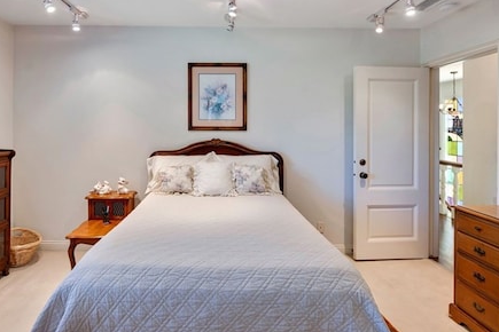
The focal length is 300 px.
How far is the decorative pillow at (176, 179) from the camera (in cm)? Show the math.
Edge pixels: (156, 179), (192, 179)
Real size ≈ 36.7 cm
Size in the image = 192 − 156 = 36 px
Depth = focal length × real size ÷ size in the image = 300 × 36.7 ÷ 36 = 305.8 cm
